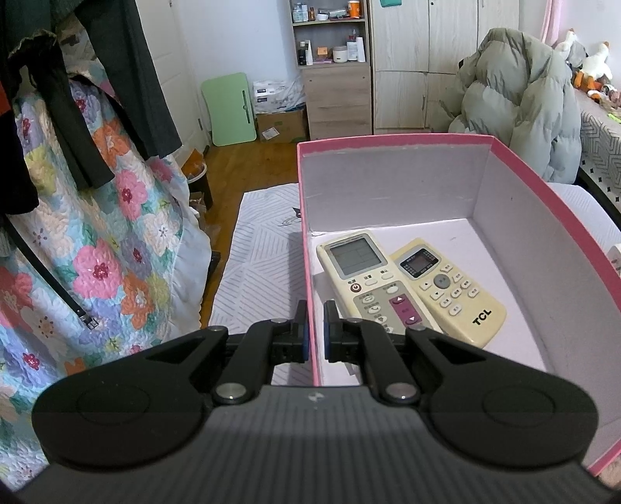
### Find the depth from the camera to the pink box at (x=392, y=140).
0.243 m

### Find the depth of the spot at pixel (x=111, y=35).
0.454 m

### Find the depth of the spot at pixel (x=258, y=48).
1.722 m

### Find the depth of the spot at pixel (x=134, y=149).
0.778 m

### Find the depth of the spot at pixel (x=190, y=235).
1.021 m

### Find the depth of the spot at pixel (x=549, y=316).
0.179 m

